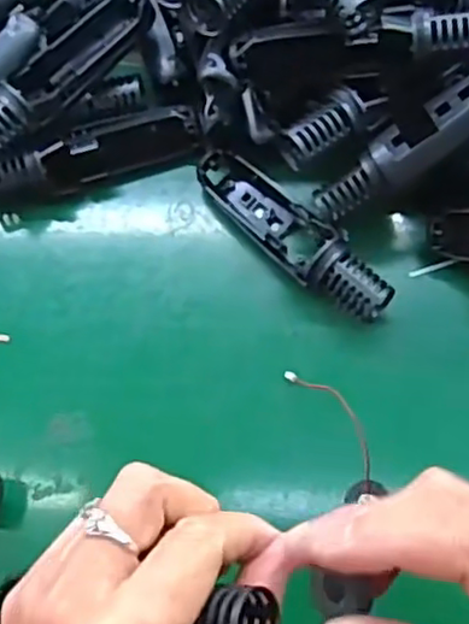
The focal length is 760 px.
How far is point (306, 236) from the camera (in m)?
0.37
